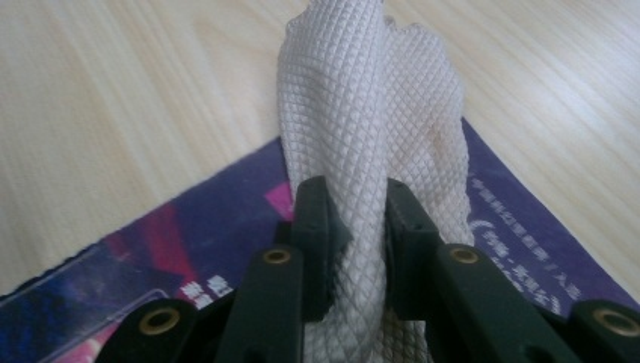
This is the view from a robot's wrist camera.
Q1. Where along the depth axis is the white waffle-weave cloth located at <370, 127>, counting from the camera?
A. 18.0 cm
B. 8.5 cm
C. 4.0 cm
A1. B

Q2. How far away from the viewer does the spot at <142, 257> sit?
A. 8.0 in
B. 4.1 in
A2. B

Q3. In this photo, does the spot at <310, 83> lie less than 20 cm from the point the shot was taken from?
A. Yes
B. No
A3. A

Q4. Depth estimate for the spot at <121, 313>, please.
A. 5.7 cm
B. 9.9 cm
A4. B

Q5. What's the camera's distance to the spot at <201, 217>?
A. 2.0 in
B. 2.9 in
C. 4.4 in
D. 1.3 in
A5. C

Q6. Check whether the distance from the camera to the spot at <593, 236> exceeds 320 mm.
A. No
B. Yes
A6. A

